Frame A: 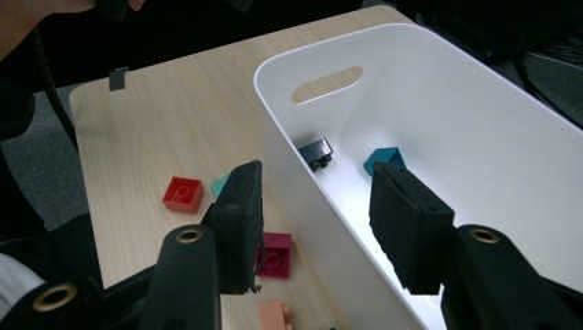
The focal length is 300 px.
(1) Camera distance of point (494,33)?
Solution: 1452mm
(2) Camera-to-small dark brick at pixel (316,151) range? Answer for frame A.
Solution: 330mm
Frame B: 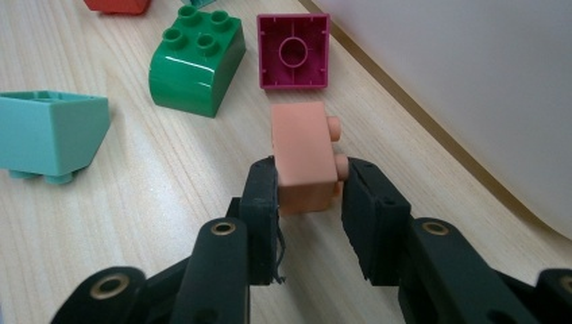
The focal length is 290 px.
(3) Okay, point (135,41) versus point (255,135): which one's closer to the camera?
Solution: point (255,135)
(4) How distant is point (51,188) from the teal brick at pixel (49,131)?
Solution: 30mm
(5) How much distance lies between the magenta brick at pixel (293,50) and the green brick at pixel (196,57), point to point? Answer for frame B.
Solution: 44mm
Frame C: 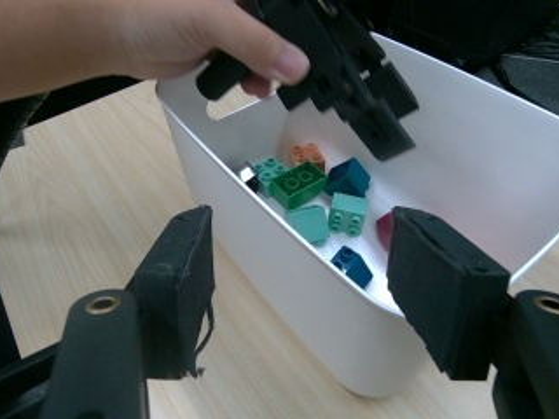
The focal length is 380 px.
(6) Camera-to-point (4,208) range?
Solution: 394mm
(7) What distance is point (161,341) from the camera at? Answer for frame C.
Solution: 71mm
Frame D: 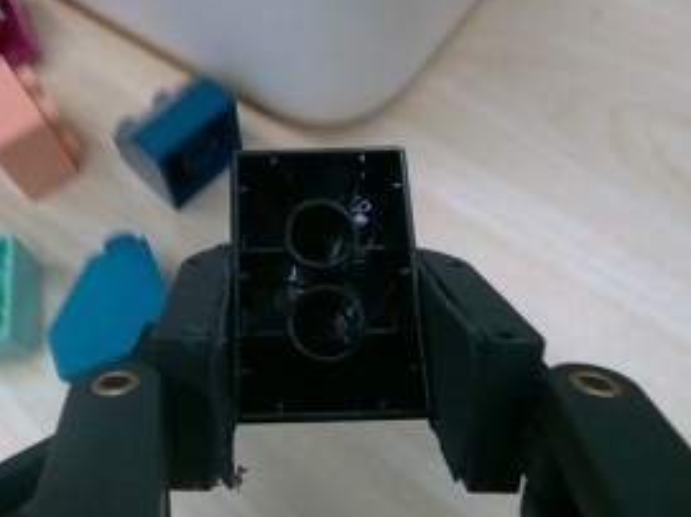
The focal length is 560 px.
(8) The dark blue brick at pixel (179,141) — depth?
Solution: 155mm
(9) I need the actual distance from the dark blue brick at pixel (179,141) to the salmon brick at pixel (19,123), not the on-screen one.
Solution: 50mm
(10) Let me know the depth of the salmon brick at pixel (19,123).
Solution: 153mm
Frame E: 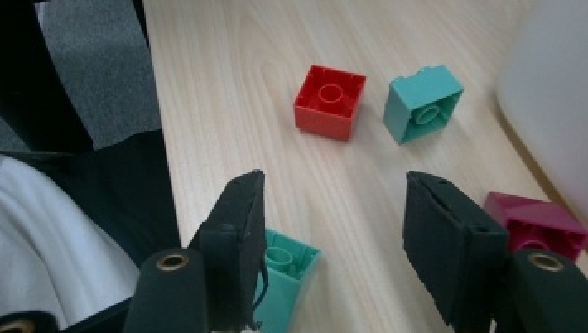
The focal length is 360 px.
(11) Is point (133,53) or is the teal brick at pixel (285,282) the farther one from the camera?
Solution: point (133,53)
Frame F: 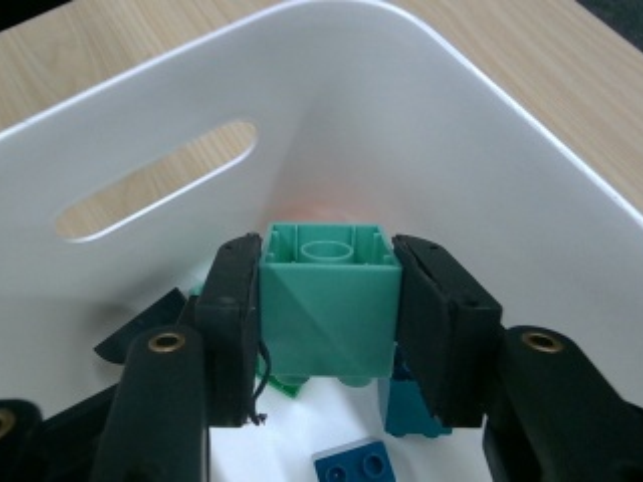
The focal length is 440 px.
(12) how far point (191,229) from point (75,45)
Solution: 227mm
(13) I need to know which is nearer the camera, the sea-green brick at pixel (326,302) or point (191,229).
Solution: the sea-green brick at pixel (326,302)
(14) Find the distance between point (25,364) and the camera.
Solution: 159mm
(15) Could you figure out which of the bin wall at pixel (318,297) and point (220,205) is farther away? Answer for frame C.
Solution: point (220,205)
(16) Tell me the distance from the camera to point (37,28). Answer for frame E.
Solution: 303mm
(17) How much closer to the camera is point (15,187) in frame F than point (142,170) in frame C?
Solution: 305mm
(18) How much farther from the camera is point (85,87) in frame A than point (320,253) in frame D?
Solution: 327mm
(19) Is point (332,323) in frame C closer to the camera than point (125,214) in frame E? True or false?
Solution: true
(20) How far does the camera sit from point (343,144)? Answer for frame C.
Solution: 399mm
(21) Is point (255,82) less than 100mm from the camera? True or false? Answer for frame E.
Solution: false
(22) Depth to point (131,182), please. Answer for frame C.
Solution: 414mm
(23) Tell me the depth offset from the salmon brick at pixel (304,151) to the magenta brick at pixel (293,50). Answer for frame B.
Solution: 50mm
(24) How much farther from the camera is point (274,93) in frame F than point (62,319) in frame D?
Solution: 26mm
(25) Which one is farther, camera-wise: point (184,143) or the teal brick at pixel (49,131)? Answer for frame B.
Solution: point (184,143)
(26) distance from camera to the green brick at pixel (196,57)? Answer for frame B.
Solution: 131mm
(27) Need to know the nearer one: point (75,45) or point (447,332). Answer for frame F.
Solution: point (447,332)
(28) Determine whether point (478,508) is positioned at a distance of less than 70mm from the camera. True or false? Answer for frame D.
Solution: false
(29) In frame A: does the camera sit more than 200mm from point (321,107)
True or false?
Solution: true
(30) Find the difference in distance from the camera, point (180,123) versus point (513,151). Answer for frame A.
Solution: 150mm
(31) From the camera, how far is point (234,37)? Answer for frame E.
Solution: 251mm
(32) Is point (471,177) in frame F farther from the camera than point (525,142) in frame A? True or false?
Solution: false
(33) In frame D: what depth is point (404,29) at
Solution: 158mm
